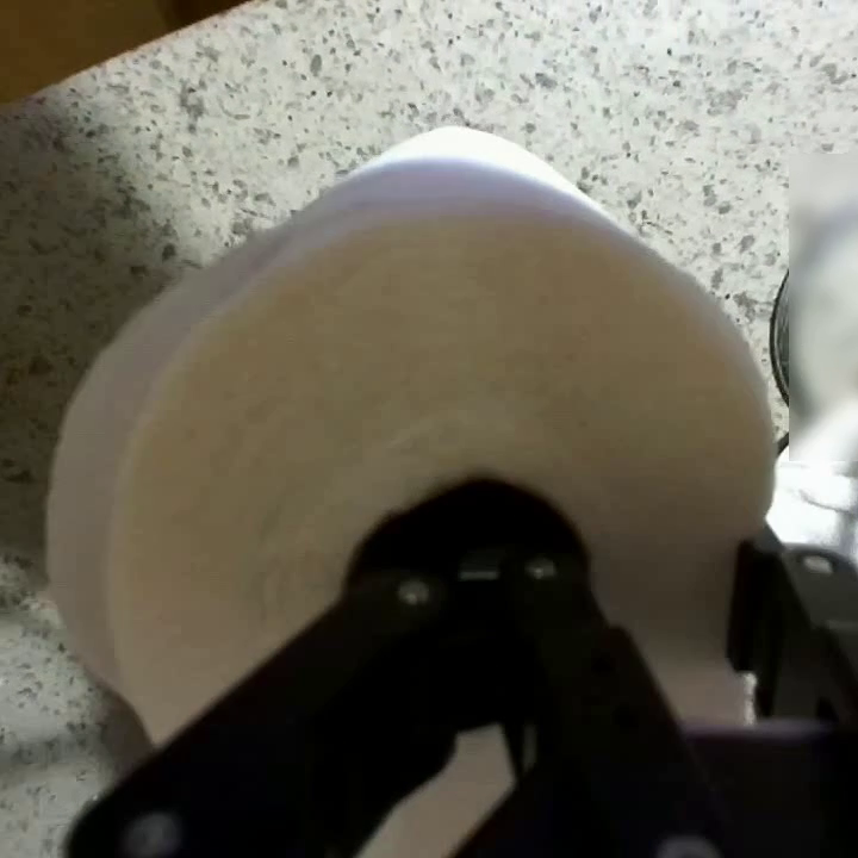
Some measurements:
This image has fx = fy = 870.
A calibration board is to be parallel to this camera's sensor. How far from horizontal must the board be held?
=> ~20°
